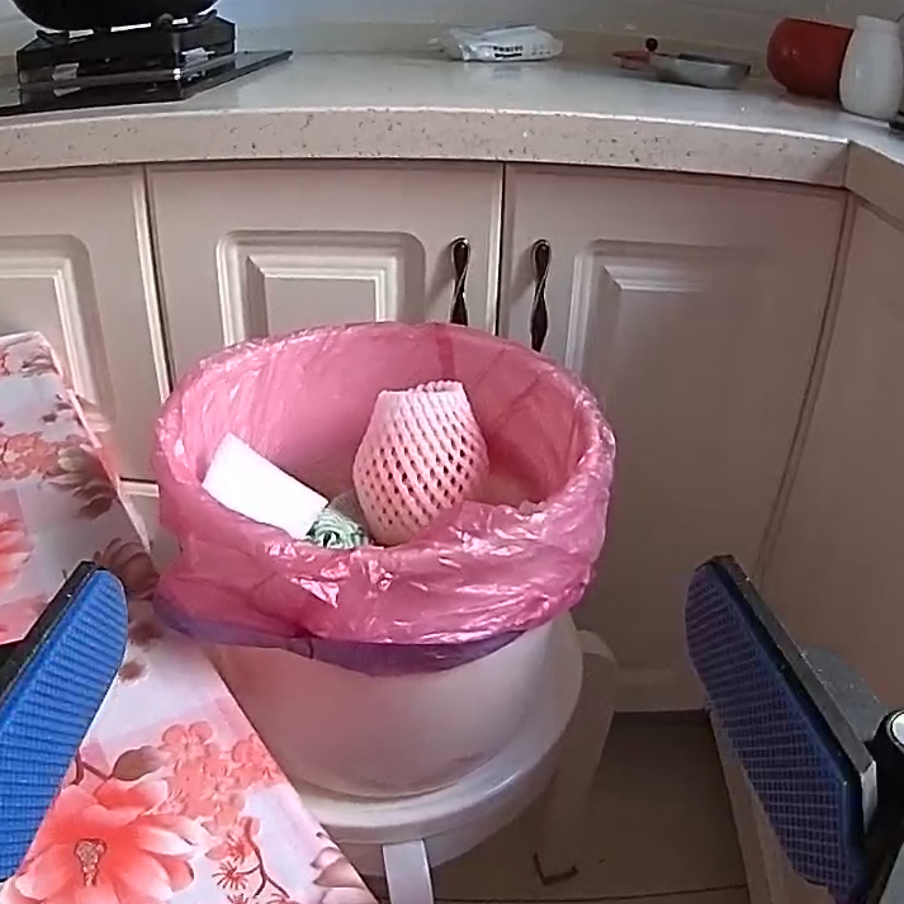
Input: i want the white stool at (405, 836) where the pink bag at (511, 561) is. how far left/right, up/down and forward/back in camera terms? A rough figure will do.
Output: right by 5 cm; up by 21 cm; back by 9 cm
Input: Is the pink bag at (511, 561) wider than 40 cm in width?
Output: nope
